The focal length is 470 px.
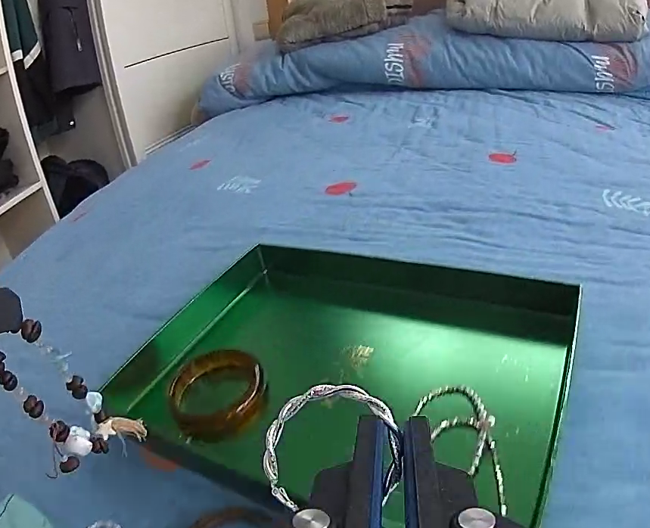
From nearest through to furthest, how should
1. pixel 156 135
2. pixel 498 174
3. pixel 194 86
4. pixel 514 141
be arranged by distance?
pixel 498 174
pixel 514 141
pixel 156 135
pixel 194 86

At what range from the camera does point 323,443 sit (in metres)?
0.274

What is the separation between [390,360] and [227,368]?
0.410ft

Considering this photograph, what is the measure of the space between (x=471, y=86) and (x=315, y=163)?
1.977ft

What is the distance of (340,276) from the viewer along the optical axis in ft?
1.378

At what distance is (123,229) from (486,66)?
0.929m

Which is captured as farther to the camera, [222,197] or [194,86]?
[194,86]

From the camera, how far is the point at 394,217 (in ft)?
1.751

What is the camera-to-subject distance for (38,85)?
117.6 centimetres

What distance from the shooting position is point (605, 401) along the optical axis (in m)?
0.254

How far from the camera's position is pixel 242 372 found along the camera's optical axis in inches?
13.40

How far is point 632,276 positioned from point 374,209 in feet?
1.013

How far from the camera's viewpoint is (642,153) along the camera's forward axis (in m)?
0.638

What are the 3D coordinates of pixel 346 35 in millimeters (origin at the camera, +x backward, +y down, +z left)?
(-1238, -661, -44)

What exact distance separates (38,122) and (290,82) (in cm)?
79.9

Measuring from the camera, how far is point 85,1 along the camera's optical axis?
3.969 ft

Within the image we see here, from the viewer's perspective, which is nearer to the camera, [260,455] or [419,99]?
[260,455]

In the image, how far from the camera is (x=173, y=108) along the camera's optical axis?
63.81 inches

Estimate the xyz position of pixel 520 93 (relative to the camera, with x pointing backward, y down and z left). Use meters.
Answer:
(-1.044, -0.440, -0.473)

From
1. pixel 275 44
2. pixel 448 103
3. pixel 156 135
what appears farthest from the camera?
pixel 156 135

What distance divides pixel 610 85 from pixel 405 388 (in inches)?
42.45

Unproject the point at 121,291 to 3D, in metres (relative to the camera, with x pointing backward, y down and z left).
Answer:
(-0.505, 0.027, 0.237)

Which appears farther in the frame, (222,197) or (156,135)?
(156,135)
